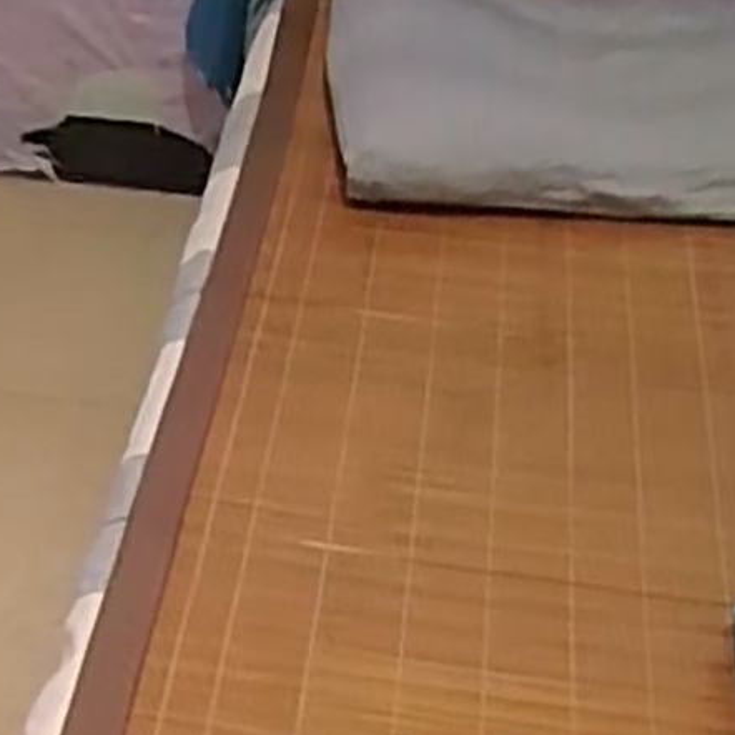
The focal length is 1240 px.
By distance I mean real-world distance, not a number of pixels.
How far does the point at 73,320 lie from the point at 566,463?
1014 millimetres

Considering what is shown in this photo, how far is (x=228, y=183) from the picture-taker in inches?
54.16

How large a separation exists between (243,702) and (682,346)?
59.4 cm

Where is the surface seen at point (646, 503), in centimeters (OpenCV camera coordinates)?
(23.6, 11.6, 104.8)

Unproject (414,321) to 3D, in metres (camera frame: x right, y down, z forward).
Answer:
(0.046, -0.041, 1.226)

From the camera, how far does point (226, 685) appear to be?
0.874m

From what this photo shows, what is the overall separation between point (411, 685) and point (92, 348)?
1.062 meters

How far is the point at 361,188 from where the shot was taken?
4.365 ft

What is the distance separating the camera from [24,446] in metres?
1.717

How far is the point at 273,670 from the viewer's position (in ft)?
2.912

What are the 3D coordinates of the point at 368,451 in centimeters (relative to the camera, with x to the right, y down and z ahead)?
(0.1, 7.4, 108.0)

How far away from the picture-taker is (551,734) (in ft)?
2.834

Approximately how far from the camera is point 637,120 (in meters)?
1.390

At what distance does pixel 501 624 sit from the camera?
93.6cm

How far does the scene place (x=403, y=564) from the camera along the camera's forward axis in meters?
0.980

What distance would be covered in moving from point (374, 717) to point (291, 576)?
141 mm

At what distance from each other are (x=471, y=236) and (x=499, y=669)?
552mm
